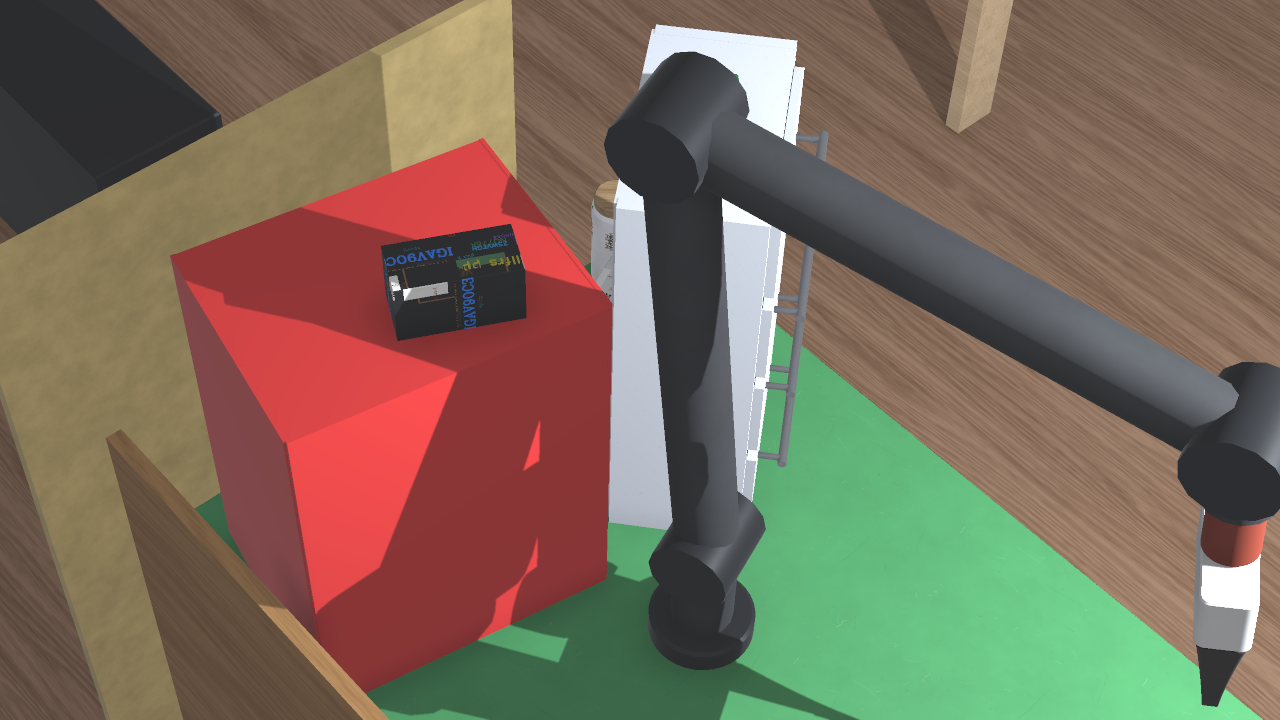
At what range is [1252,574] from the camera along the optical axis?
6.054 feet

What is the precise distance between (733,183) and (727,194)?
0.053ft

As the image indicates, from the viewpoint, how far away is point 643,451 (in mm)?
2371

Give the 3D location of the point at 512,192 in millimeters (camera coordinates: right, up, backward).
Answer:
(-135, 178, -2172)

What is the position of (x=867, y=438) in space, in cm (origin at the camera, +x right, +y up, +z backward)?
(28.7, -9.9, -258.0)

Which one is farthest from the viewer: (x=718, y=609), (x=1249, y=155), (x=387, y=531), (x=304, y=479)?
(x=1249, y=155)

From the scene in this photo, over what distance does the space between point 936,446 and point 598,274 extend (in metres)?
1.257

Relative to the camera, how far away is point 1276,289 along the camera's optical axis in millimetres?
4069

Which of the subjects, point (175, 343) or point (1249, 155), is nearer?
point (175, 343)

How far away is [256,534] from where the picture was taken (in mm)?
2289

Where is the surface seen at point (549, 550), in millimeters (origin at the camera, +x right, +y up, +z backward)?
(-102, -216, -2319)

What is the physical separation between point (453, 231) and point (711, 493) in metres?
0.384

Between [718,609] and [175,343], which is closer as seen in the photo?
[718,609]

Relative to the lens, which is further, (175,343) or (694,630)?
(175,343)

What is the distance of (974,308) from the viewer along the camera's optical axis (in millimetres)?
1771

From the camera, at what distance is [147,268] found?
2.644 meters

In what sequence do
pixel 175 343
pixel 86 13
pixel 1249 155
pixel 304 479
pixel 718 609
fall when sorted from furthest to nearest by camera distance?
pixel 1249 155, pixel 86 13, pixel 175 343, pixel 718 609, pixel 304 479

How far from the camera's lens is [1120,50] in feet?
14.876

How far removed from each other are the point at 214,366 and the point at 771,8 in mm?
2709

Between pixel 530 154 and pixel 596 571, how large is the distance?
1991mm

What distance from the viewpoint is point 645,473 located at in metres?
2.402

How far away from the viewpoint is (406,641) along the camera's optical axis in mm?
2291

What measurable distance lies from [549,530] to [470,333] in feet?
1.111
